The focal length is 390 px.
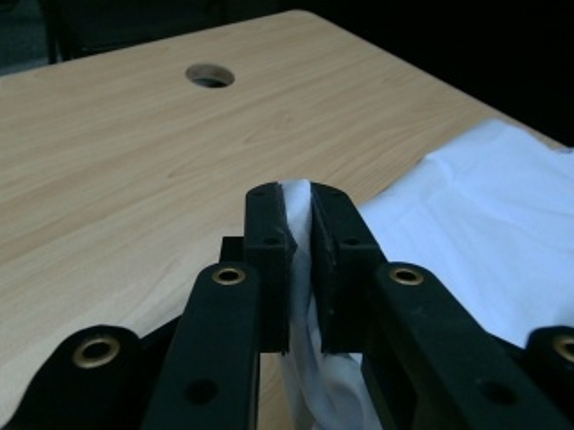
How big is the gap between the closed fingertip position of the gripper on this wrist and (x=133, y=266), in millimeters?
146

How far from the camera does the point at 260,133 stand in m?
0.337

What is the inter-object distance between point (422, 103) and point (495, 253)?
222 mm

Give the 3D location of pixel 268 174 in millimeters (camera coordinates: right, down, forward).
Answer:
(-15, -31, 303)

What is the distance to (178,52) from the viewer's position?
0.403 m

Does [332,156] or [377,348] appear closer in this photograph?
[377,348]

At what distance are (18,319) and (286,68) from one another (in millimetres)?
350

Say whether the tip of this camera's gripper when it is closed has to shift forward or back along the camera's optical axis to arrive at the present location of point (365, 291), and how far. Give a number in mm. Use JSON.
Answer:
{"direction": "back", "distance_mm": 33}

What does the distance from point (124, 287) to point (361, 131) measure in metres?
0.259

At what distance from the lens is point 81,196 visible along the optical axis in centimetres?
24.8

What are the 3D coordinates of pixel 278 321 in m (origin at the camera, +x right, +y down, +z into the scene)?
(-0.002, 0.023, 0.083)

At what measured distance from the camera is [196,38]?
432 millimetres

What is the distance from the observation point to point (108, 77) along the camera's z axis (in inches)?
13.61

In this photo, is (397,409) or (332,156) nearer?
(397,409)

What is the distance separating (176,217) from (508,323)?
8.59 inches

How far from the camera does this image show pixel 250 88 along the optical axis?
383mm

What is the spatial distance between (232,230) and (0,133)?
0.614ft

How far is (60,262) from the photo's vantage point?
21.3 cm

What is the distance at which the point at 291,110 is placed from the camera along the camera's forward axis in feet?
1.227

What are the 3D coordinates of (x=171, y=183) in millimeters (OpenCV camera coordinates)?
(-83, -23, 274)

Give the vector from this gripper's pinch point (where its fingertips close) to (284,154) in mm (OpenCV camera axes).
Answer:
(-6, -57, 212)

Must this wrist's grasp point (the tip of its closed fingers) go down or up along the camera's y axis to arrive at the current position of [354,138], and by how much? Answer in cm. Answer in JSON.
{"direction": "up", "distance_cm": 7.7}

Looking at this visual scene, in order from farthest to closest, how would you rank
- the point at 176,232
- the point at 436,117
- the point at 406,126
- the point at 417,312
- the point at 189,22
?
the point at 189,22
the point at 436,117
the point at 406,126
the point at 176,232
the point at 417,312

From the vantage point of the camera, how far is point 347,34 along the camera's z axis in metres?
0.530

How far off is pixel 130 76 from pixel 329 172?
208 mm

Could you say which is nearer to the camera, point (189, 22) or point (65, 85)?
point (65, 85)

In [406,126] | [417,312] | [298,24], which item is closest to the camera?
[417,312]
